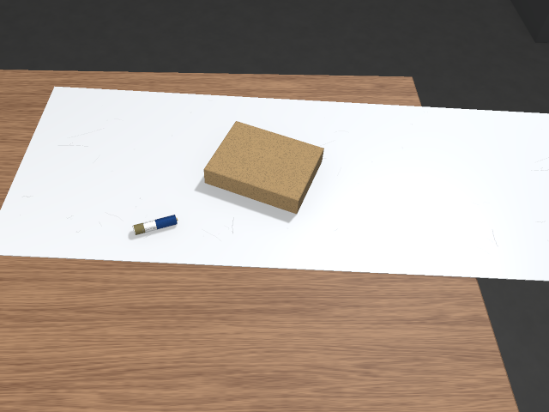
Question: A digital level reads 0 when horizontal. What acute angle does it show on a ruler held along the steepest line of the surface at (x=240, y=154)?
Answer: approx. 0 degrees

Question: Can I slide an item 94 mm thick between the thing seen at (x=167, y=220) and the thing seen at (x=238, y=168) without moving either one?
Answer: no

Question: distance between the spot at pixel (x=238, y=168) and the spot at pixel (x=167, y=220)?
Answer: approx. 95 mm

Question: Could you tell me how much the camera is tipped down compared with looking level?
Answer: approx. 51 degrees

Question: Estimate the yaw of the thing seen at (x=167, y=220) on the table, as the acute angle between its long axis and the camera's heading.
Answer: approx. 65 degrees

